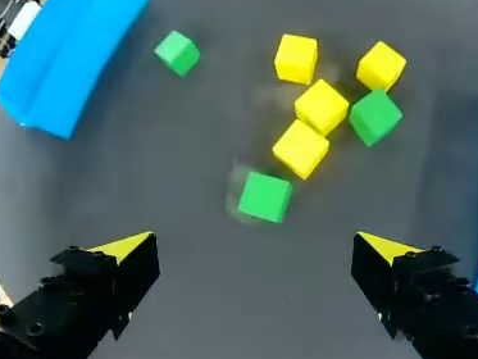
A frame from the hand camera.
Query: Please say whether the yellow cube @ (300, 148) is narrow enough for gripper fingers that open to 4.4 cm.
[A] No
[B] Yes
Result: [B]
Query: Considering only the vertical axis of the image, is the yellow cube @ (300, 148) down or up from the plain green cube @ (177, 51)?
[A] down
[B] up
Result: [A]
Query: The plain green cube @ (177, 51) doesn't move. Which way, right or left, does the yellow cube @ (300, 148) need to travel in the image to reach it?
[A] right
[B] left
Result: [B]
